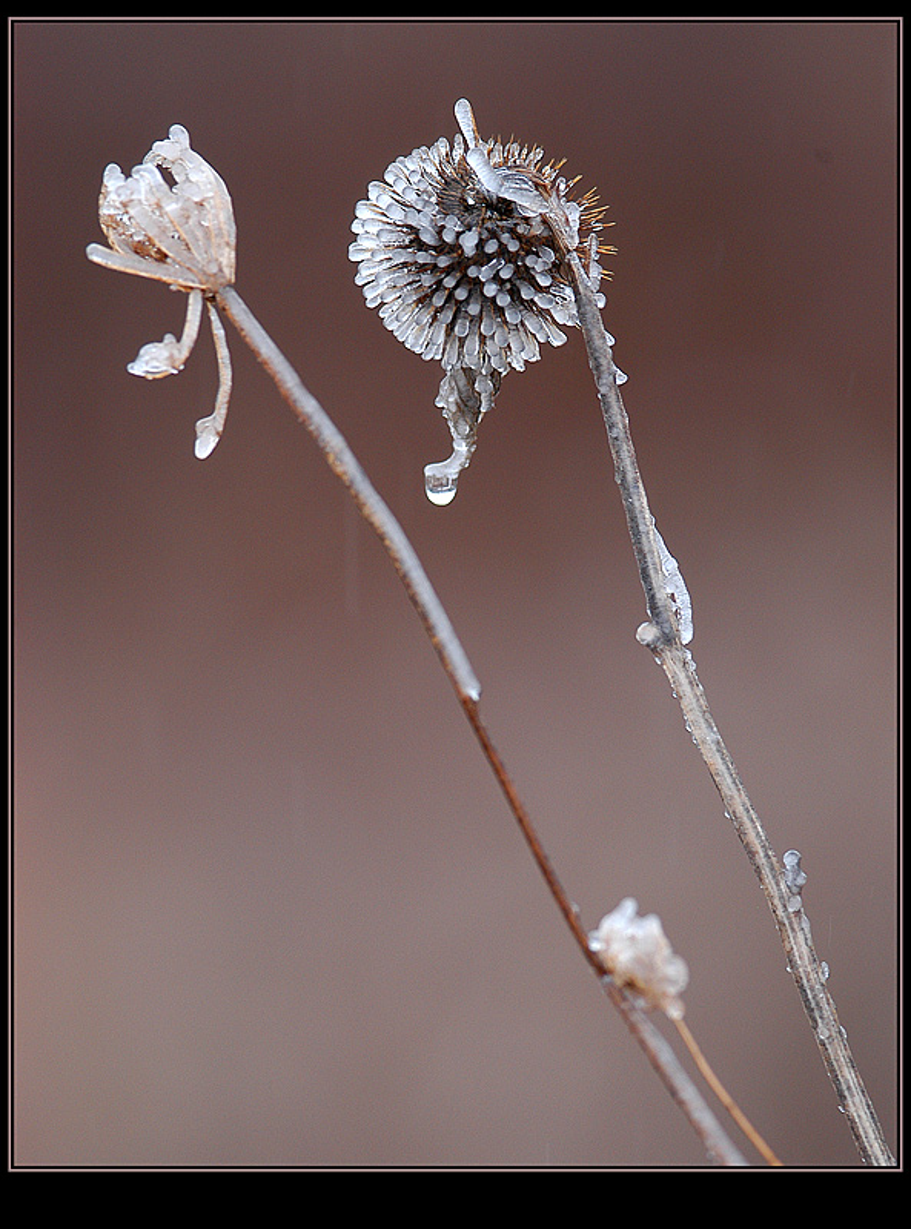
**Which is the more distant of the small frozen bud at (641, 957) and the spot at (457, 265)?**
The more distant is the spot at (457, 265).

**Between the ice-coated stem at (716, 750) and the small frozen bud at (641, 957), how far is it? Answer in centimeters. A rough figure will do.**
Close to 4 centimeters.

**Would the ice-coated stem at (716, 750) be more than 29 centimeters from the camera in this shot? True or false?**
false

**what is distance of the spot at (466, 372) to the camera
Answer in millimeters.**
177 millimeters or so.

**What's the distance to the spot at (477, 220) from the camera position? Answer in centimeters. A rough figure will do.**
17 centimeters, roughly.

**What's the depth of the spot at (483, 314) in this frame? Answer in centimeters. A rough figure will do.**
Roughly 17 centimeters.

